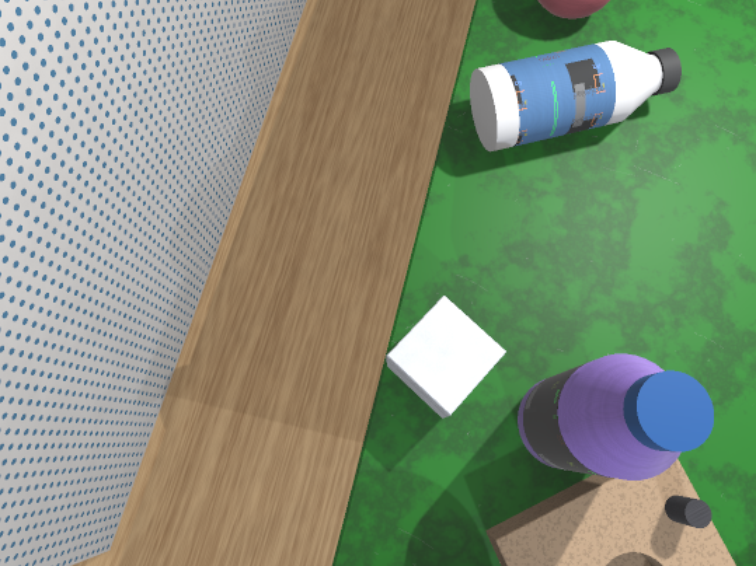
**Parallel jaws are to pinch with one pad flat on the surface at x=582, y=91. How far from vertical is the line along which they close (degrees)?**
33°

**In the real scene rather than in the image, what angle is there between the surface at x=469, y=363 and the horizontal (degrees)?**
0°

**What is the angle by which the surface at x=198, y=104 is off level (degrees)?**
90°

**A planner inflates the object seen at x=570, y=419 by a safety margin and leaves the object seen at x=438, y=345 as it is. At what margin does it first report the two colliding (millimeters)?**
28 mm

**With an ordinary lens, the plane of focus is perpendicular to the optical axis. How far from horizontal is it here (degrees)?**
15°

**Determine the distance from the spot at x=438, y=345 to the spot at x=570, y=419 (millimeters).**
89 mm

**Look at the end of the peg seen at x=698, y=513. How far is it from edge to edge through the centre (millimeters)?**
14 mm

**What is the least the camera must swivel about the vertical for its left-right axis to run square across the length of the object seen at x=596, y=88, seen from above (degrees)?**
79°

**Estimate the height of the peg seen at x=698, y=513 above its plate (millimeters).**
23 mm

